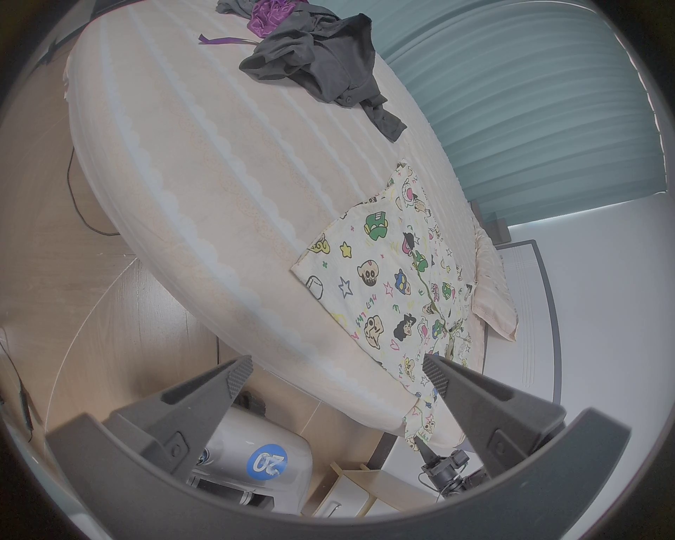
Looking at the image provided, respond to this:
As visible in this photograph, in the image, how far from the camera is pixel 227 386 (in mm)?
67

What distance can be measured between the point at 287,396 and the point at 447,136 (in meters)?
1.899

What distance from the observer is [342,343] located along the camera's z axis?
0.212 meters

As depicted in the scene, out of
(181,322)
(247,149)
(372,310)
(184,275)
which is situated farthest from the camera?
(181,322)

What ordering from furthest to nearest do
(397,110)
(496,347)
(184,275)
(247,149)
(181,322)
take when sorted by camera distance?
(496,347) > (397,110) > (181,322) > (247,149) > (184,275)

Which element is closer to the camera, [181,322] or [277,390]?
[181,322]

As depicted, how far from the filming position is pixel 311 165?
0.221 meters

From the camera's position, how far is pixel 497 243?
4.017 feet

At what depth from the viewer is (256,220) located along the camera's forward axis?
0.167m

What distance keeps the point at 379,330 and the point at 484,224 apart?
1.899m

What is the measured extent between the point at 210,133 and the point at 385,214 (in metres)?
0.257

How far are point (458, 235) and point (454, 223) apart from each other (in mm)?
55

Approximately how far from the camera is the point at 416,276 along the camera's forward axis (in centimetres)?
33.6

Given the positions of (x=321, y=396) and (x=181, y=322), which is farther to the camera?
(x=181, y=322)

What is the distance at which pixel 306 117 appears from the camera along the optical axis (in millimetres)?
229

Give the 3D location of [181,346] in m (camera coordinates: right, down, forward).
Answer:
(-0.431, 0.212, 0.387)

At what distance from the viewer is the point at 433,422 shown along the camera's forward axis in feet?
1.191

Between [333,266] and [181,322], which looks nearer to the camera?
[333,266]

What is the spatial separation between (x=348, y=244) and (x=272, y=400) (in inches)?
24.95

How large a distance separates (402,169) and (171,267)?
1.423 ft

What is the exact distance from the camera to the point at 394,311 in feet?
0.937

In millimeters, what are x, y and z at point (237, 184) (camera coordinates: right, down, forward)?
(-98, -86, 156)

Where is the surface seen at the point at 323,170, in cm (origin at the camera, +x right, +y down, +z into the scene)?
(-1.8, -13.8, 23.3)
